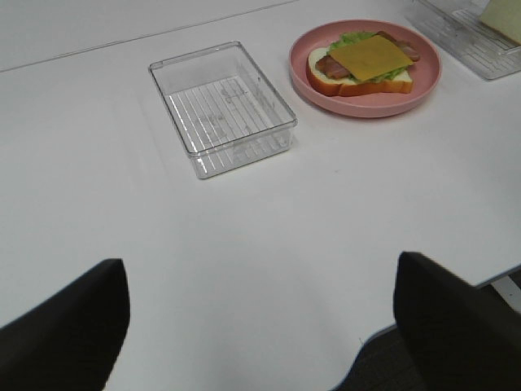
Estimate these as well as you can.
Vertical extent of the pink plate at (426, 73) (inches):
1.2
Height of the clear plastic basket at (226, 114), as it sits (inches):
1.8
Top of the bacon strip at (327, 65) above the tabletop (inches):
1.3
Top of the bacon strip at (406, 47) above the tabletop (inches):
1.2
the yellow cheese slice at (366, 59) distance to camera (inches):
21.8
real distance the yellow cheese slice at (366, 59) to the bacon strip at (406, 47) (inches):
2.9
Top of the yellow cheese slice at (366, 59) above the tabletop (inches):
1.5
